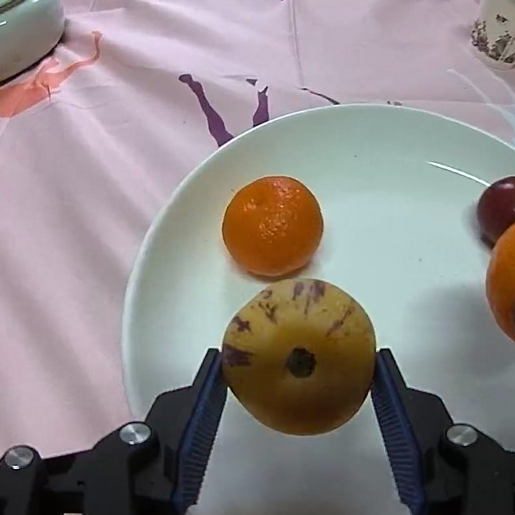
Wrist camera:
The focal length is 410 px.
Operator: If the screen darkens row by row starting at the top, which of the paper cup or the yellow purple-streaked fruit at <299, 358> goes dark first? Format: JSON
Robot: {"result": "the paper cup"}
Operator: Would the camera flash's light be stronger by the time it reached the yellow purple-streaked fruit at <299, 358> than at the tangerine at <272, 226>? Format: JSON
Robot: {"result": "yes"}
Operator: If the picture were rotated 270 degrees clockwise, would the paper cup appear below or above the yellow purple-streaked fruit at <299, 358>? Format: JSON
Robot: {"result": "above"}
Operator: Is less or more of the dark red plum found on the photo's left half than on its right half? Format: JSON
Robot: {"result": "less"}
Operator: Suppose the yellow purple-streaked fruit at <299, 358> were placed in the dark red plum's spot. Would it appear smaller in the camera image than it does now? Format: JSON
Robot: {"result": "yes"}
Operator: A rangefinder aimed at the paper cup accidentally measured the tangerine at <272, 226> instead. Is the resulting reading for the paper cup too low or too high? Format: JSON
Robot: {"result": "too low"}
